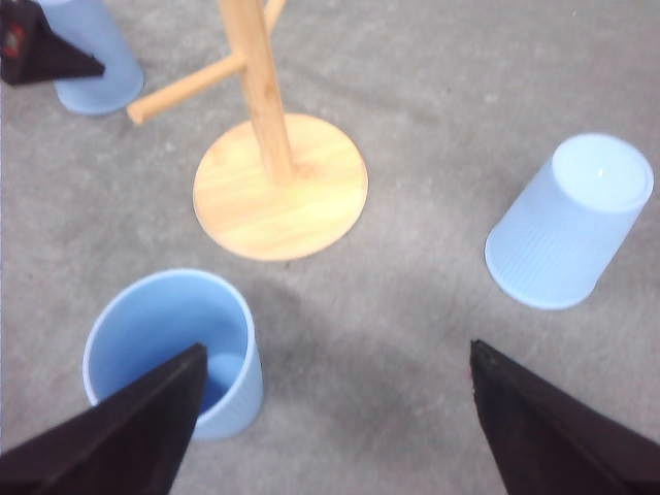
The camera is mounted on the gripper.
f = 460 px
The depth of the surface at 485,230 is 38 centimeters.
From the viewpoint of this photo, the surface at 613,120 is 43 centimeters away.
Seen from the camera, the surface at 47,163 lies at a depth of 43 centimeters.
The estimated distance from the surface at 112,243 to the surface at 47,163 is 12 centimeters.
